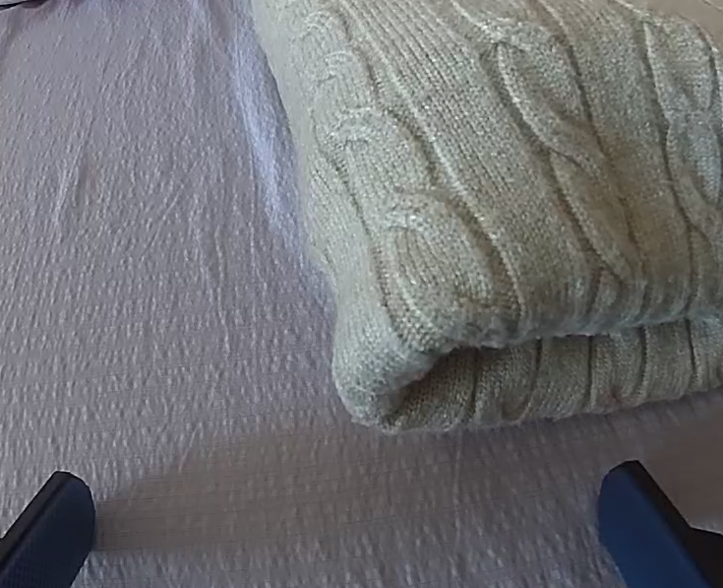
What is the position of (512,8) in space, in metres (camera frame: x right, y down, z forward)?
(0.025, -0.048, 0.092)

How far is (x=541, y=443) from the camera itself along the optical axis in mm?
114

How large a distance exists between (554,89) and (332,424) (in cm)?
7.3

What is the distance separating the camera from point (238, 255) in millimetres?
143

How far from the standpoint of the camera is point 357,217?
0.296 ft

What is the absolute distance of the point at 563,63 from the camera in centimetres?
8.6

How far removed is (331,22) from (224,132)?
72 millimetres

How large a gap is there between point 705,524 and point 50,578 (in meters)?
0.124

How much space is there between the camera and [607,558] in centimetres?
10.0

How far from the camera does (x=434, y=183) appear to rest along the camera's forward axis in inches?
3.37

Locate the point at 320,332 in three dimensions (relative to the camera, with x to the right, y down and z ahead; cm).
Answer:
(-0.9, 0.8, 13.0)

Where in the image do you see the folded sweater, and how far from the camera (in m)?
[645, 156], 0.089 m

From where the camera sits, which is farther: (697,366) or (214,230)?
(214,230)

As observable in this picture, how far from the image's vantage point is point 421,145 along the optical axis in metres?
0.088

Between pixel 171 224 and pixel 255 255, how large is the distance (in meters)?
0.026

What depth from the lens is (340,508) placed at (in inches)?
4.17

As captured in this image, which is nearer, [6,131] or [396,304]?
[396,304]

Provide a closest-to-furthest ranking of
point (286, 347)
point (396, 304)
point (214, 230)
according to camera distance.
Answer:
point (396, 304) < point (286, 347) < point (214, 230)
